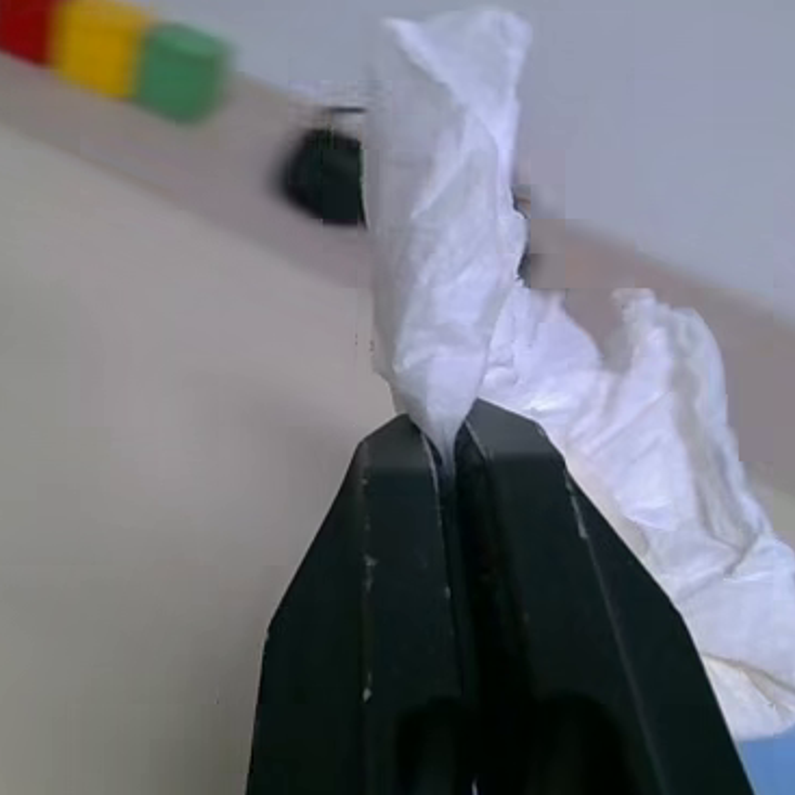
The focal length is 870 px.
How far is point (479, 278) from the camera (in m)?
0.10
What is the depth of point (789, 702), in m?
0.12
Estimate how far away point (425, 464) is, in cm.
8.0
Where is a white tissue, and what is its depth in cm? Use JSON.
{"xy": [633, 414], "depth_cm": 13.6}
